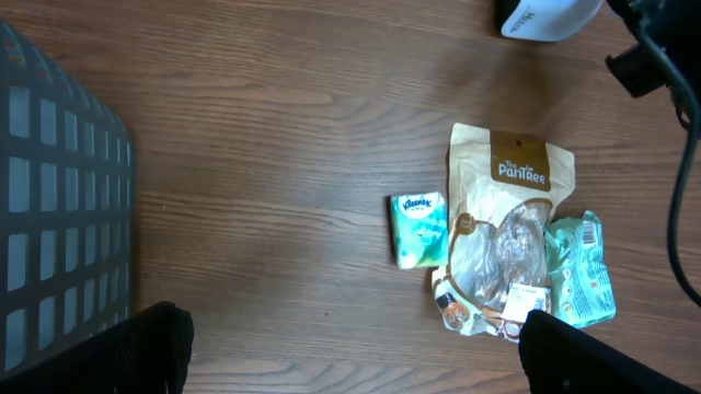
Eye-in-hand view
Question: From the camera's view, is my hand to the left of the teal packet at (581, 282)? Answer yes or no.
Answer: yes

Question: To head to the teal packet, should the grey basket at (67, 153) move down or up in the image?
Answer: down

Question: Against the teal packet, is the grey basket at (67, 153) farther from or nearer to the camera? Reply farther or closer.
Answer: closer

